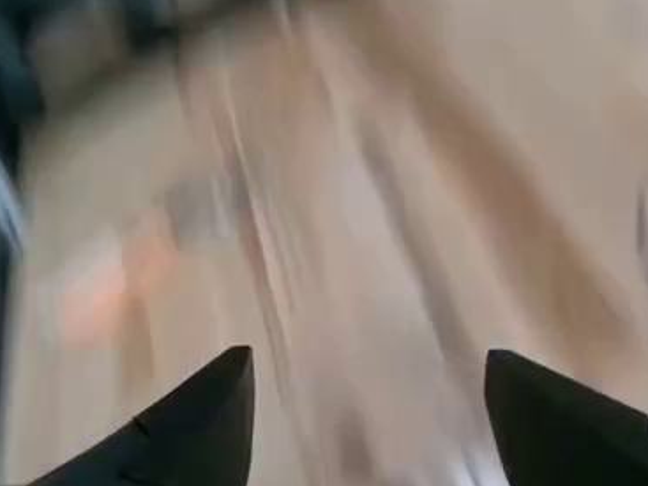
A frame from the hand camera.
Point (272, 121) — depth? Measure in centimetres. 45.1 cm
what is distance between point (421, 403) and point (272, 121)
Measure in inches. 10.1 in
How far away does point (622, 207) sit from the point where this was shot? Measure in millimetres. 301 mm
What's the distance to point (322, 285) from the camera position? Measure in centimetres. 35.2 cm
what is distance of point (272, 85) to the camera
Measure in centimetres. 47.4 cm
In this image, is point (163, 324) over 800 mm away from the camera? No
